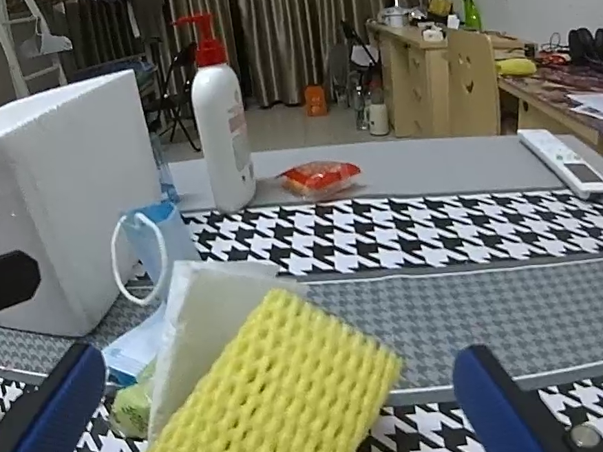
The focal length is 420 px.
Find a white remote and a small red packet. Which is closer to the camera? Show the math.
White remote: pixel (581, 177), depth ≈ 35.2 cm
Small red packet: pixel (313, 181), depth ≈ 41.4 cm
Depths: 35.2 < 41.4
Answer: white remote
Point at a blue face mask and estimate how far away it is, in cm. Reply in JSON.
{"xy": [157, 233], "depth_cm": 23.2}
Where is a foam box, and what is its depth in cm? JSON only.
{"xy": [38, 177], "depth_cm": 23.2}
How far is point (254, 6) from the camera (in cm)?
336.6
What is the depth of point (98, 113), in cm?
29.6
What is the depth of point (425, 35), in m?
1.60
